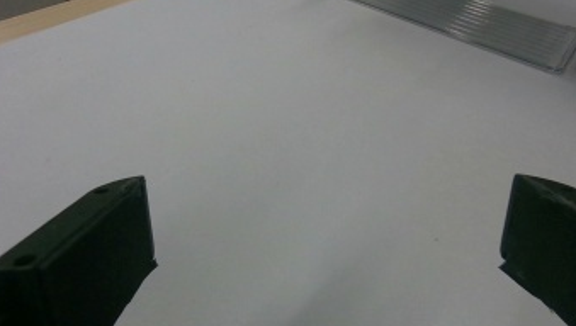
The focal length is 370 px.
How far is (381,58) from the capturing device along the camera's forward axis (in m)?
0.305

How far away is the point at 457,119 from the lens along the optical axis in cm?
25.3

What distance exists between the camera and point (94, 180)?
20.7 centimetres

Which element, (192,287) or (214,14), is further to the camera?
(214,14)

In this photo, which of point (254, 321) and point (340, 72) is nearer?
point (254, 321)

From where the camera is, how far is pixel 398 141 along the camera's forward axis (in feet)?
0.773

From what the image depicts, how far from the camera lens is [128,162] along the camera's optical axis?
0.712 ft

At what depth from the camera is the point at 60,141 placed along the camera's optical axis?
0.227 m

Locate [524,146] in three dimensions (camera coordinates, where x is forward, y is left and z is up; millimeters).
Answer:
(235, -154, 11)

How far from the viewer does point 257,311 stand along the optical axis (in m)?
0.159

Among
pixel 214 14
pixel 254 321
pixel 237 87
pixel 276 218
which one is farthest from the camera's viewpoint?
pixel 214 14

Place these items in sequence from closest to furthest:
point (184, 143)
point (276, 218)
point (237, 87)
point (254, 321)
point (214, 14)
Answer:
point (254, 321) → point (276, 218) → point (184, 143) → point (237, 87) → point (214, 14)

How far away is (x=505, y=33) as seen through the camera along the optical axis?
331 mm

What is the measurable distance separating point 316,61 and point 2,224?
23.1 centimetres

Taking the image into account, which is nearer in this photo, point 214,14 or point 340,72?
point 340,72

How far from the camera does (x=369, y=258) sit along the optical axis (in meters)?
0.178

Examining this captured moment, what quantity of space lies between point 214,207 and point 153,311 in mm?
58

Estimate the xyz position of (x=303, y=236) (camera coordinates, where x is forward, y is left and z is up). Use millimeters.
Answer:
(186, -8, -37)

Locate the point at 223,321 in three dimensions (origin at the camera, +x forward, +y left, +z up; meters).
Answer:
(0.156, 0.027, -0.067)

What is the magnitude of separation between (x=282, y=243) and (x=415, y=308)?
67mm

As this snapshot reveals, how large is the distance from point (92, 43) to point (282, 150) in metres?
0.203

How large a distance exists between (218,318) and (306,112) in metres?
0.145

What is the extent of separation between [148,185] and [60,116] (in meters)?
0.093
